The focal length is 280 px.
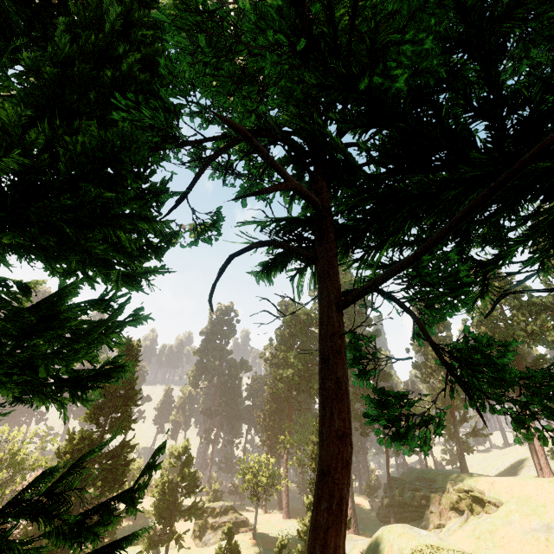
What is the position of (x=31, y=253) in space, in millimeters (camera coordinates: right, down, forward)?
(-3855, -374, 4352)

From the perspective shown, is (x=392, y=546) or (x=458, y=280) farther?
(x=392, y=546)

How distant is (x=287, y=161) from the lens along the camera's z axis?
28.2 feet

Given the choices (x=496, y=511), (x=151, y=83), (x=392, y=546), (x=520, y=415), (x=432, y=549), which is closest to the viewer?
(x=520, y=415)

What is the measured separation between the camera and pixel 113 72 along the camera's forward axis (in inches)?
196

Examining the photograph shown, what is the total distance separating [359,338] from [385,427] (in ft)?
6.44

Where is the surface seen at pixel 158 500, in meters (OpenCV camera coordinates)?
(-14.46, 27.39, 33.91)

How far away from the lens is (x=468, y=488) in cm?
3459

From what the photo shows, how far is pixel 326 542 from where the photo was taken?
13.2ft

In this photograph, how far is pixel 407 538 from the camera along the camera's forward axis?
2833 cm

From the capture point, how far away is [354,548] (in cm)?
3500

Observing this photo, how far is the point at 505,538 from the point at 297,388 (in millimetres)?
34287

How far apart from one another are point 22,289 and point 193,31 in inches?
259

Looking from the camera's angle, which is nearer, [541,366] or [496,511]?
[496,511]

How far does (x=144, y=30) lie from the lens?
6.00 meters

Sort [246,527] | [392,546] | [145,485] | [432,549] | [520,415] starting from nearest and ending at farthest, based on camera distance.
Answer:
[145,485]
[520,415]
[432,549]
[392,546]
[246,527]

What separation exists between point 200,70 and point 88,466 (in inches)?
1213

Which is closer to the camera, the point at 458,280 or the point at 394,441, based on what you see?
the point at 458,280

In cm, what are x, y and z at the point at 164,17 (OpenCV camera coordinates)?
(-157, -363, 388)

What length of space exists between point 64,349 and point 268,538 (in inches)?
1968

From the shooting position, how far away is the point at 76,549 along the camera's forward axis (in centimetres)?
307

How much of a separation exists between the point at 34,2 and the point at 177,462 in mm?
69600

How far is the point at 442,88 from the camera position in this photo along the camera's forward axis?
477cm
